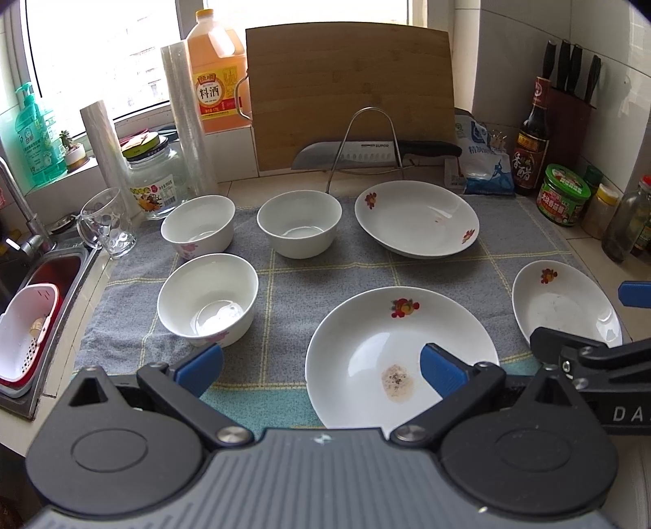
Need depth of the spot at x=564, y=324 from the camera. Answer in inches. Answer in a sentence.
The photo places the spot at x=564, y=324 at a depth of 11.3 in.
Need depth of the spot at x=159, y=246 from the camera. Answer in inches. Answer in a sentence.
The photo places the spot at x=159, y=246 at a depth of 16.9 in.
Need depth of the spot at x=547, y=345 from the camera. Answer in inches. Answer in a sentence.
The photo places the spot at x=547, y=345 at a depth of 4.6 in.
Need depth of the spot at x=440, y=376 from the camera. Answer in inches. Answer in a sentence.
The photo places the spot at x=440, y=376 at a depth of 4.5 in.
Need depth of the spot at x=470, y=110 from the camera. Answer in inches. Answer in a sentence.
The photo places the spot at x=470, y=110 at a depth of 19.4 in.
